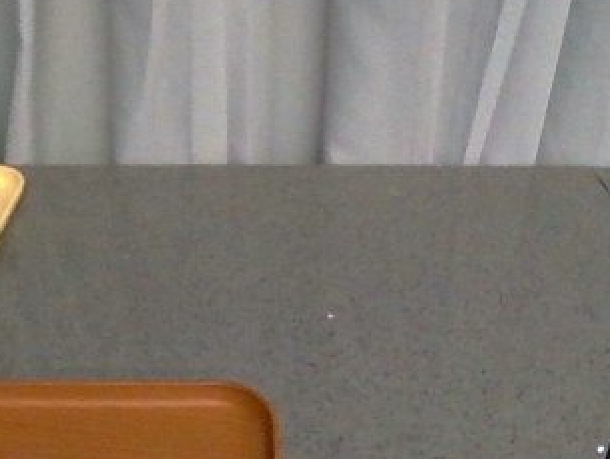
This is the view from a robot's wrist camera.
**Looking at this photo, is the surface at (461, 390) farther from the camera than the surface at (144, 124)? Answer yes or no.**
no

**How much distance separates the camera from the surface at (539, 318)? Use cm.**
53.4 centimeters.

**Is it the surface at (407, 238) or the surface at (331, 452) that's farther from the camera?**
The surface at (407, 238) is further away.

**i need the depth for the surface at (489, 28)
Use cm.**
It's about 64.0 centimeters away.

